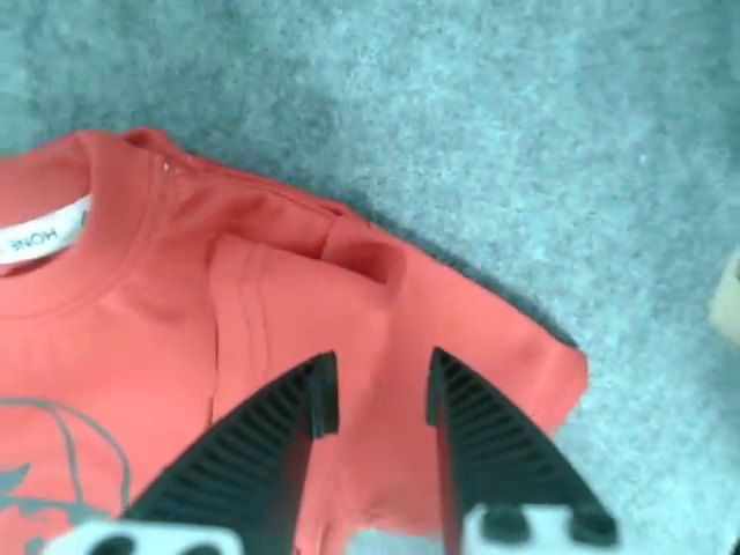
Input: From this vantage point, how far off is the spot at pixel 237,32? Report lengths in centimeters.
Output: The camera is 15.5 centimeters from the spot at pixel 237,32.
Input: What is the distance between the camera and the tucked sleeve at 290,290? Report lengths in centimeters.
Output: About 17.4 centimeters.
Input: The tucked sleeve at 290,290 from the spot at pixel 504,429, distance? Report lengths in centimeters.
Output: Around 9.4 centimeters.
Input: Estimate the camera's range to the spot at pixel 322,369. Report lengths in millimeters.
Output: Estimated at 124 millimeters.
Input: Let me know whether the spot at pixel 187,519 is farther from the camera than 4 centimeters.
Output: Yep
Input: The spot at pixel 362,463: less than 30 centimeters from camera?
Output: Yep
